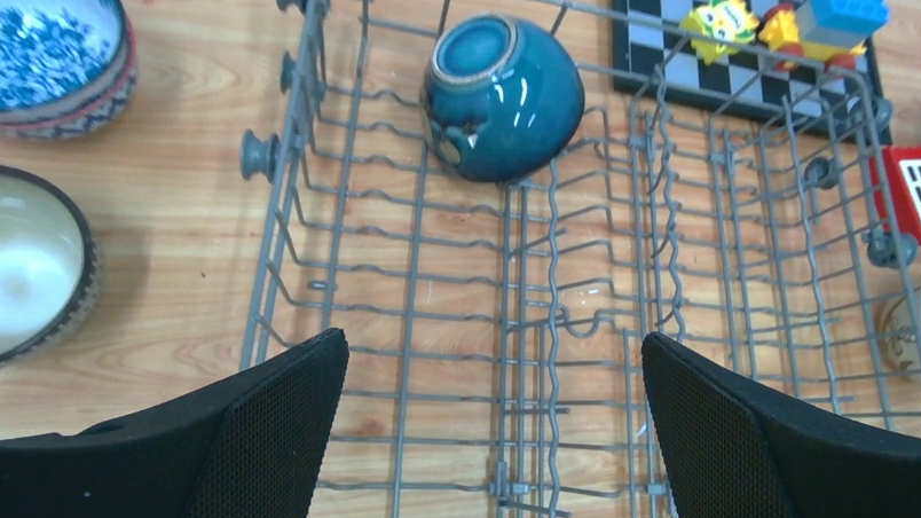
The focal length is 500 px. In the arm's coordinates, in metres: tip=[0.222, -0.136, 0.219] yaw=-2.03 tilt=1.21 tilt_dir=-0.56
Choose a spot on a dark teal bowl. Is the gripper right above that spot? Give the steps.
Dark teal bowl: pixel (501, 96)
Where the gripper would land: (417, 397)
Gap right in the picture ≈ 0.030 m
Gap up in the picture ≈ 0.180 m
Picture right, in the arm's axes = (cos(yaw), sin(yaw)) = (cos(-2.03), sin(-2.03)) = (-0.443, -0.896)
Picture up, in the arm's axes = (-sin(yaw), cos(yaw)) = (0.896, -0.443)
Move = gap right * picture right + gap up * picture up = 0.030 * (-0.443, -0.896) + 0.180 * (0.896, -0.443) = (0.148, -0.107) m
Target = tip + move = (0.222, -0.136) + (0.148, -0.107) = (0.370, -0.243) m
Distance to move = sqrt(0.148^2 + (-0.107)^2) = 0.183 m
Lined up (within 0.02 m)? 0.183 >= 0.02, so no
